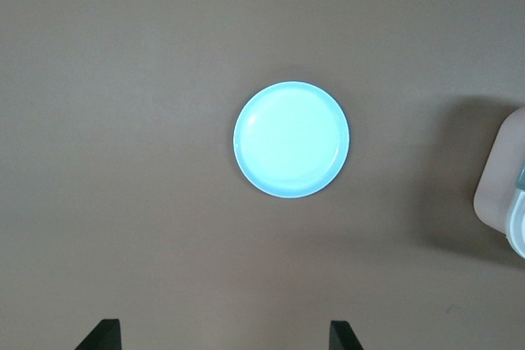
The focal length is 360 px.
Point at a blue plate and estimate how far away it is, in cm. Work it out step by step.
Position in the image: (292, 134)
Opposite edges: (291, 81), (291, 197)
Apparent size = 197 - 81 = 116 px
True size ≈ 18.7 cm
Distance = focal length · true size / apparent size = 360 · 18.7 / 116 = 58.0 cm
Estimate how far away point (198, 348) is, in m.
0.68
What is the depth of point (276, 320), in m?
0.66
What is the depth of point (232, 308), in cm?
66.1
